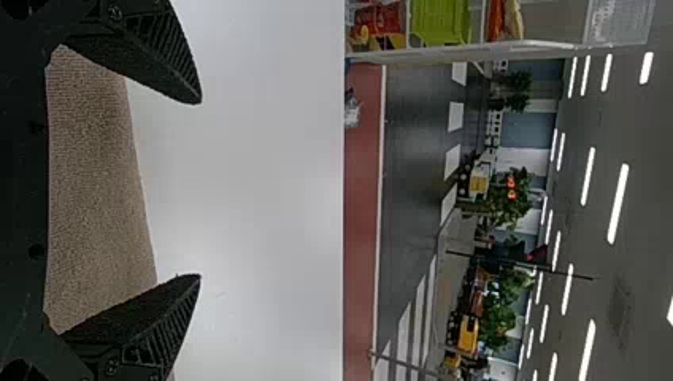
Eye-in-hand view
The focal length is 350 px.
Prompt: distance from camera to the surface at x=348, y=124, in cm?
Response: 222 cm.

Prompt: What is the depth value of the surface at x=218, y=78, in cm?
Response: 32 cm.

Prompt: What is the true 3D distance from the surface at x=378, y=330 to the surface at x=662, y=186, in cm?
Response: 376 cm.

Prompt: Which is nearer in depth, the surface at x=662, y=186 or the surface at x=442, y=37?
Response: The surface at x=442, y=37.

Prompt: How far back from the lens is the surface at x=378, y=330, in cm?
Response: 387 cm.

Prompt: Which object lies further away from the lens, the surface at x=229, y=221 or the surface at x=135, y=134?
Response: The surface at x=229, y=221.

